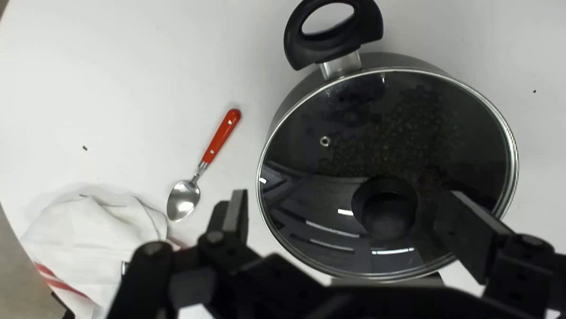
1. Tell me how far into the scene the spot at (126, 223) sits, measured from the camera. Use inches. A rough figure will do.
20 inches
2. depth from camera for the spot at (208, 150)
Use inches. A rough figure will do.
18 inches
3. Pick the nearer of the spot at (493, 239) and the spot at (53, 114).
The spot at (493, 239)
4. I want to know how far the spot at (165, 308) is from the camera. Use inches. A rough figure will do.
3 inches
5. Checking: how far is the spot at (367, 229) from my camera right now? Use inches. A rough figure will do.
13 inches
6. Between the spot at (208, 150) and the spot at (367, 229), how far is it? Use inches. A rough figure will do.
9 inches
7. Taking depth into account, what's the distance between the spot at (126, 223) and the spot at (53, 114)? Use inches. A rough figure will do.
7 inches
